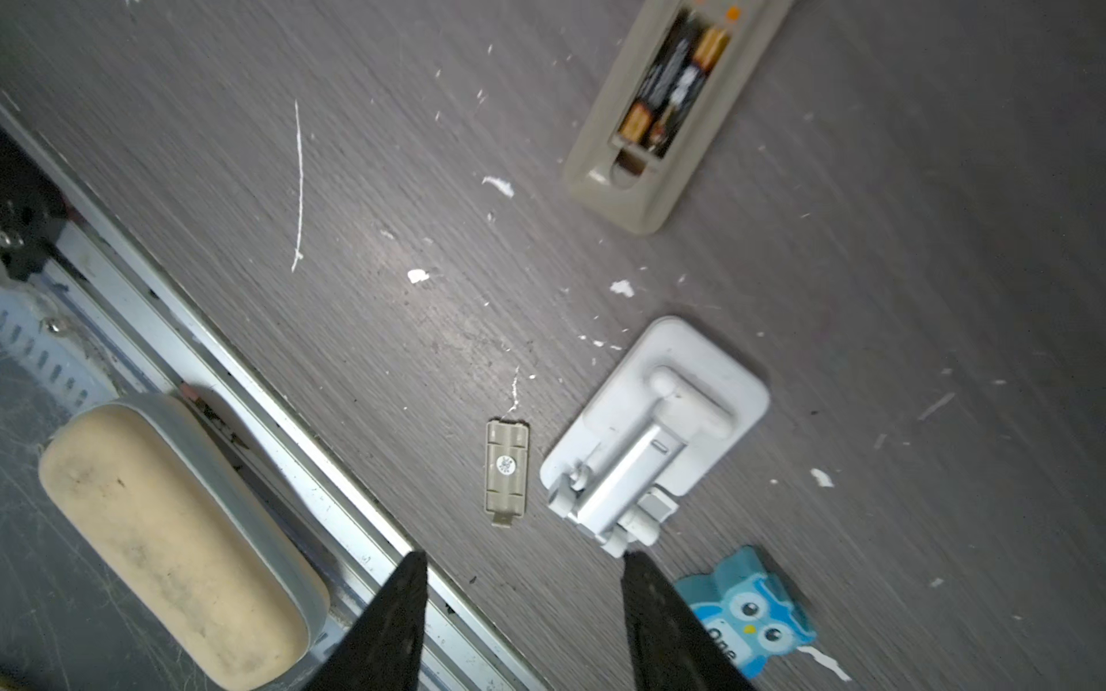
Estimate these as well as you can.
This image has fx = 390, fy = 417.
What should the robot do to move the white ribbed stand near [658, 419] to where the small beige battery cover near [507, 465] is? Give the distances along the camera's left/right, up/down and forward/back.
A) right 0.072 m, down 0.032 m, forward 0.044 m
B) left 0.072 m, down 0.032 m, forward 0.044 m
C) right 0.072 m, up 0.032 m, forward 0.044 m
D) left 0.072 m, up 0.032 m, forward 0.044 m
B

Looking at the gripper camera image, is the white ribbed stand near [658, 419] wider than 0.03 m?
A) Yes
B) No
A

